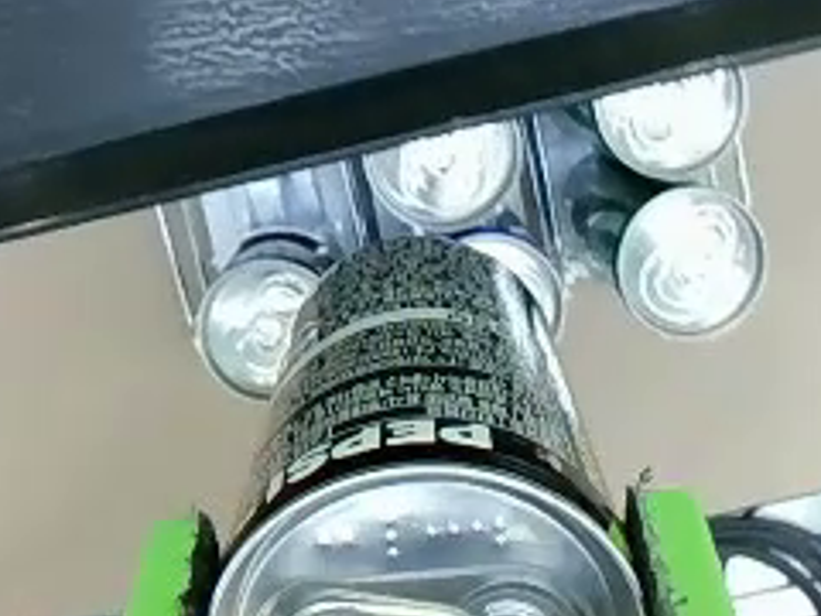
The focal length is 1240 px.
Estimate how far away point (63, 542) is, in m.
0.584
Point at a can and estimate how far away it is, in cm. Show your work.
Position in the image: (442, 183)
Endpoints: (377, 197), (517, 165)
Span in pixels = sqrt((517 - 377)^2 + (197 - 165)^2) = 144 px
Actual span: about 4.7 cm
Distance from the camera = focal length * actual span / span in pixels = 1240 * 4.7 / 144 = 40.5 cm
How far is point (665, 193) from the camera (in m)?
0.400
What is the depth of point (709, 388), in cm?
55.7
